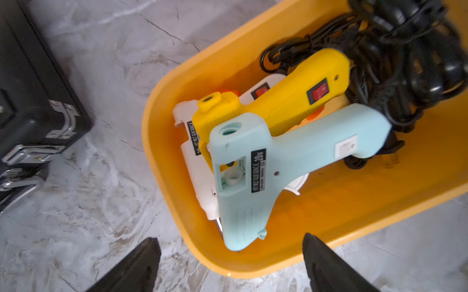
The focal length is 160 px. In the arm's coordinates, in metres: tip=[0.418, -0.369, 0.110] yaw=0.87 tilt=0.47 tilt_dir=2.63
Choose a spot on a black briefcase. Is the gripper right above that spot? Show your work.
Black briefcase: pixel (44, 119)
Going straight down, the gripper lands at: (233, 231)
Gap right in the picture ≈ -0.181 m
Gap up in the picture ≈ 0.080 m
Picture right, in the arm's axes = (cos(yaw), sin(yaw)) = (cos(0.87), sin(0.87)) = (0.645, 0.764)
Picture up, in the arm's axes = (-sin(yaw), cos(yaw)) = (-0.764, 0.645)
Move = gap right × picture right + gap up × picture up = -0.181 × (0.645, 0.764) + 0.080 × (-0.764, 0.645) = (-0.178, -0.087) m
Target = tip + move = (0.418, -0.369) + (-0.178, -0.087) = (0.240, -0.456) m
Distance to move = √((-0.178)² + (-0.087)²) = 0.198 m
Lined up (within 0.02 m)? 0.198 ≥ 0.02, so no
